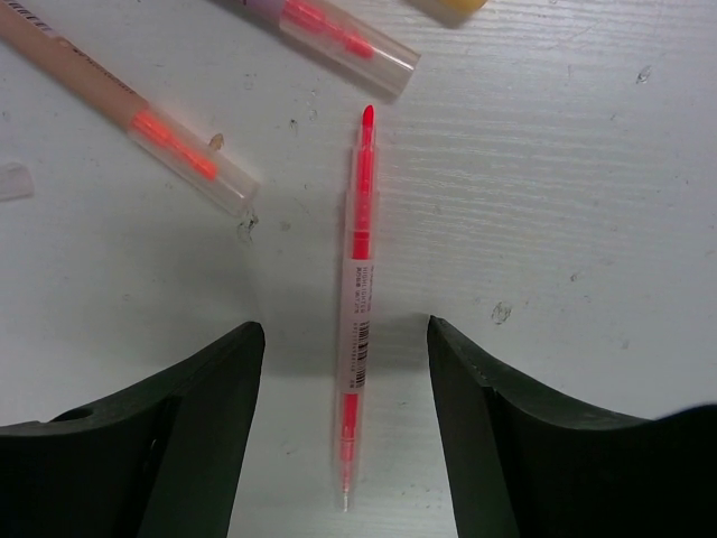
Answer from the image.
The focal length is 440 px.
1. How far ahead of the fingertips is the thin orange-red pen at x=356, y=303, measured along the gripper's pointing direction? Report lengths in inches.
0.3
